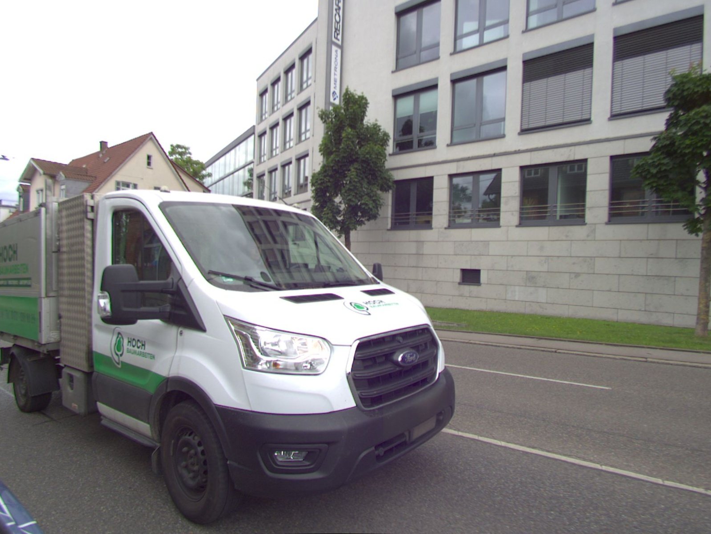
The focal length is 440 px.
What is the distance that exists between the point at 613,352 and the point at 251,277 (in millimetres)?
8117

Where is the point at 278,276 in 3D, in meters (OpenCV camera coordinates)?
(-0.81, 0.10, 4.54)

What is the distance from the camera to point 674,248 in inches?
498

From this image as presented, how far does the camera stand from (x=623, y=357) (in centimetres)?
861

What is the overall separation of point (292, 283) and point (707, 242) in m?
10.6

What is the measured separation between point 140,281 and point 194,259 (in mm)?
1731

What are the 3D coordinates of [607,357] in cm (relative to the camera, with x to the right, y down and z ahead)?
(481, 168, 866)

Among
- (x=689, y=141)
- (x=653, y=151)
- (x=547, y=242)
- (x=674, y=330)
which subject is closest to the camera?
(x=689, y=141)

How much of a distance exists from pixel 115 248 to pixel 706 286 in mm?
14278

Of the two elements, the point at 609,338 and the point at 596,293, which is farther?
the point at 596,293

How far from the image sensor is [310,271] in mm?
4903

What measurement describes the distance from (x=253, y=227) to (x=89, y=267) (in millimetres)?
1734

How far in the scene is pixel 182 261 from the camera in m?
5.14

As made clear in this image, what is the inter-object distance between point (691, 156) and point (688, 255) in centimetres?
323

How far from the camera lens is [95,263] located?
11.9 ft

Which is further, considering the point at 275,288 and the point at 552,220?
the point at 552,220

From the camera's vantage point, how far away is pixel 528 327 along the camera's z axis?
12339 millimetres

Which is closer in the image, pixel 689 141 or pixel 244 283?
pixel 244 283

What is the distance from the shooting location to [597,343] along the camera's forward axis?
10071mm

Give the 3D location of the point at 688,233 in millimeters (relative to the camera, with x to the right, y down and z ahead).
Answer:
(9105, -882, 12473)

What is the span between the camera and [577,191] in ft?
55.7

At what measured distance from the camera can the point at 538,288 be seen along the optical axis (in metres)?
14.9

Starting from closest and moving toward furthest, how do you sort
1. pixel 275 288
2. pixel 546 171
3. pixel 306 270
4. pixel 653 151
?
pixel 275 288 → pixel 306 270 → pixel 653 151 → pixel 546 171
